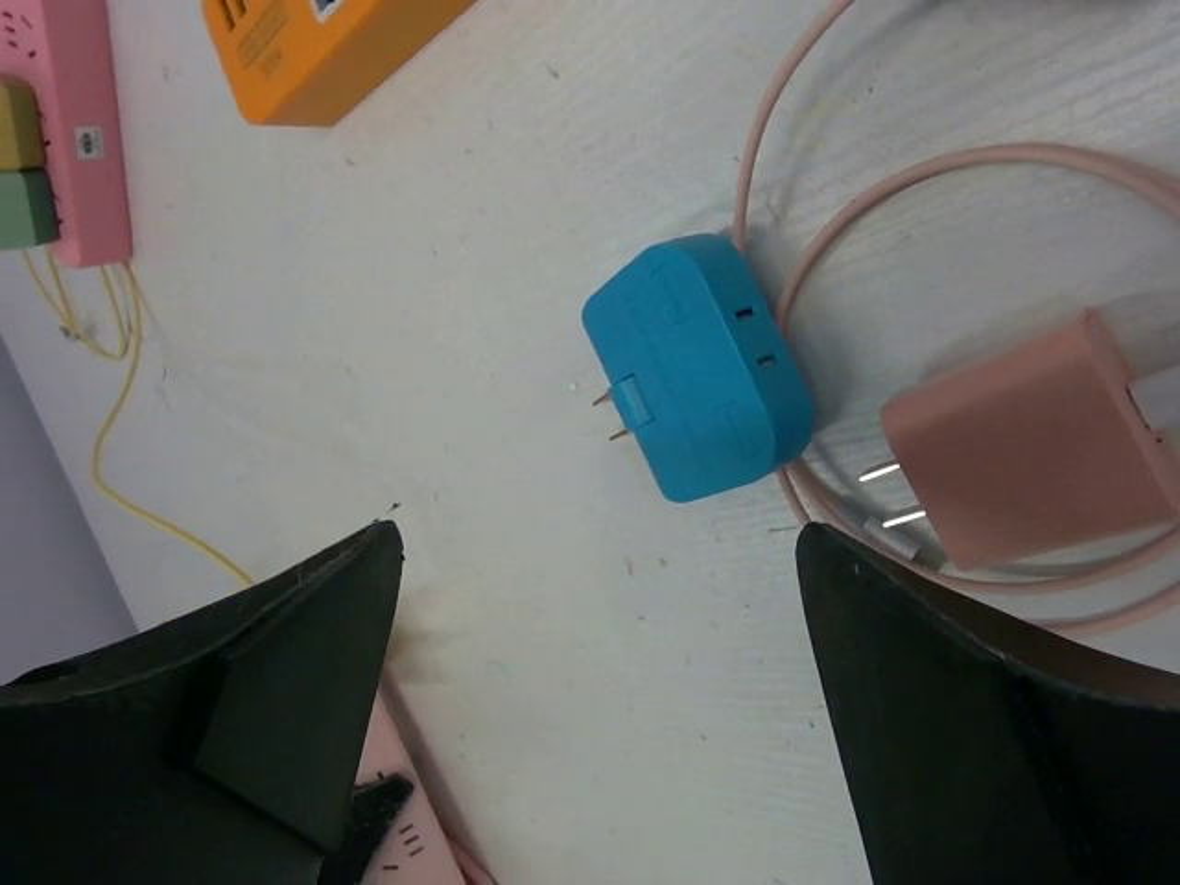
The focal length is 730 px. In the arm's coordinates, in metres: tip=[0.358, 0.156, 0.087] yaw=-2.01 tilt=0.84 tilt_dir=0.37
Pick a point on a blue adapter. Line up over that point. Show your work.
Blue adapter: at (701, 369)
Going straight down, the gripper lands at: (724, 472)
Error right in the picture ≈ -0.007 m
Error up in the picture ≈ 0.027 m
Picture right, in the arm's axes = (cos(yaw), sin(yaw)) = (cos(-2.01), sin(-2.01)) = (-0.425, -0.905)
Picture up, in the arm's axes = (-sin(yaw), cos(yaw)) = (0.905, -0.425)
Move = error right · picture right + error up · picture up = -0.007 · (-0.425, -0.905) + 0.027 · (0.905, -0.425) = (0.027, -0.005) m
Goal = tip + move = (0.358, 0.156) + (0.027, -0.005) = (0.385, 0.151) m
Length of the move = √(0.027² + (-0.005)²) = 0.027 m
Lined up already (within 0.02 m)? 0.027 ≥ 0.02, so no
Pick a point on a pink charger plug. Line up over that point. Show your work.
Pink charger plug: at (1024, 461)
Going straight down, the gripper lands at: (724, 472)
Error right in the picture ≈ 0.067 m
Error up in the picture ≈ 0.019 m
Picture right, in the arm's axes = (cos(yaw), sin(yaw)) = (cos(-2.01), sin(-2.01)) = (-0.425, -0.905)
Picture up, in the arm's axes = (-sin(yaw), cos(yaw)) = (0.905, -0.425)
Move = error right · picture right + error up · picture up = 0.067 · (-0.425, -0.905) + 0.019 · (0.905, -0.425) = (-0.011, -0.069) m
Goal = tip + move = (0.358, 0.156) + (-0.011, -0.069) = (0.347, 0.087) m
Length of the move = √((-0.011)² + (-0.069)²) = 0.070 m
Lined up already (within 0.02 m)? 0.070 ≥ 0.02, so no
